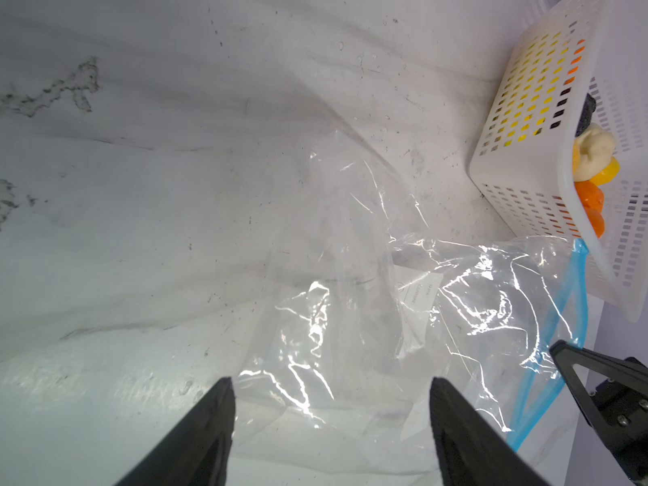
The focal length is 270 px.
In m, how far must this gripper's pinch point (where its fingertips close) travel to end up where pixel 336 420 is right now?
0.172

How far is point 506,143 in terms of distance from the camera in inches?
9.94

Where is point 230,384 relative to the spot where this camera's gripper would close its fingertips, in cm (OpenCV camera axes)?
(-3.5, -0.5, -0.1)

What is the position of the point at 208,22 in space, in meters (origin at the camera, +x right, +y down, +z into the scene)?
(-0.068, -0.122, 0.164)

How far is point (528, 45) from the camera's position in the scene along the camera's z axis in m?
0.285

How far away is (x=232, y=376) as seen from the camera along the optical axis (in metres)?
0.190

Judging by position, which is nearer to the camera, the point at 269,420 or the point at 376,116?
the point at 269,420

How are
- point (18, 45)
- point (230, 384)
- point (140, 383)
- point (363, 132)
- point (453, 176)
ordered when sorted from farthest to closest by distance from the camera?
1. point (453, 176)
2. point (363, 132)
3. point (140, 383)
4. point (18, 45)
5. point (230, 384)

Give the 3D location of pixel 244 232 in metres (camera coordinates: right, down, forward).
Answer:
(-0.053, -0.007, 0.186)

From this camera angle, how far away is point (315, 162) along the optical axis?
207 millimetres

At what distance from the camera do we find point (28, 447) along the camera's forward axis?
14.4 cm

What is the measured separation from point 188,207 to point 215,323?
70mm

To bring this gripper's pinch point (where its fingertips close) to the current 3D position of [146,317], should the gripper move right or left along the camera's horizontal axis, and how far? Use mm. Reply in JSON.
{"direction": "left", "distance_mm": 105}

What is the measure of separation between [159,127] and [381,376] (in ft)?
0.835

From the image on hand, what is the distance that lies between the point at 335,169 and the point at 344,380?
0.550 feet

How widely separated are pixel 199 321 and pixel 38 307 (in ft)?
0.239

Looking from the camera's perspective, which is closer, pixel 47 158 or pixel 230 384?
pixel 230 384

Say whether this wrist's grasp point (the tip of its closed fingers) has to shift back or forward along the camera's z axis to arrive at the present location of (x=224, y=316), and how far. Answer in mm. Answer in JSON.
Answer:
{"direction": "forward", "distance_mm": 89}

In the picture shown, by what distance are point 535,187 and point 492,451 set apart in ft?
0.791

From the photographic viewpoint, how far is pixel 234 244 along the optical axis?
0.183 m

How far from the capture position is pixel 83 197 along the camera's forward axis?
144 mm

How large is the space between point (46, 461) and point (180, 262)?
0.111 m

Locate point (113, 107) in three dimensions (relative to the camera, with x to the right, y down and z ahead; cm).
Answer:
(-10.9, -6.6, 14.7)

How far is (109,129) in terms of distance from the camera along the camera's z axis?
14.7 cm

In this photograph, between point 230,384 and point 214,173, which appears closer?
point 230,384

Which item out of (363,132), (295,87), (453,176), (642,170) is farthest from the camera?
(642,170)

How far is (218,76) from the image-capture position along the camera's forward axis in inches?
6.67
